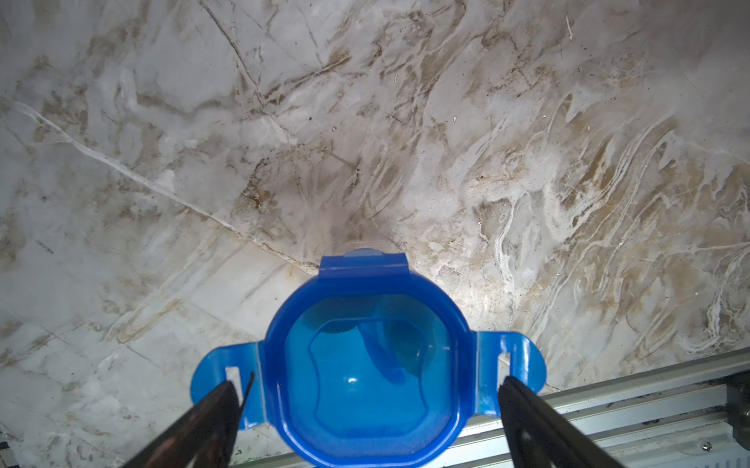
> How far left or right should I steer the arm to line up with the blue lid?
Right: 1 millimeter
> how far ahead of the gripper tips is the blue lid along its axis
8 millimeters
